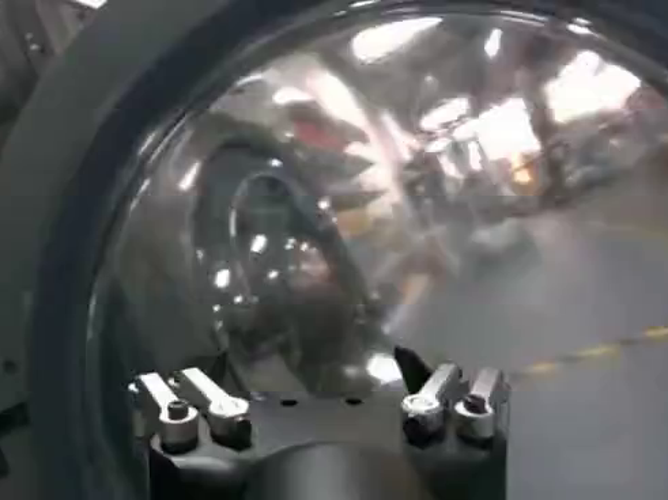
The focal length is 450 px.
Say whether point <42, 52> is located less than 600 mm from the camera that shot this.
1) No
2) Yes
2
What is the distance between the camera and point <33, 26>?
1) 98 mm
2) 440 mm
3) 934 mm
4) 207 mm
2
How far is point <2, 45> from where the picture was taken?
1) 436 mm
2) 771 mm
1
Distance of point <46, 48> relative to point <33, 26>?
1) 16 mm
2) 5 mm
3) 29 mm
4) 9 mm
3
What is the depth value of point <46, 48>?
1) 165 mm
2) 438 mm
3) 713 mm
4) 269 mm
2
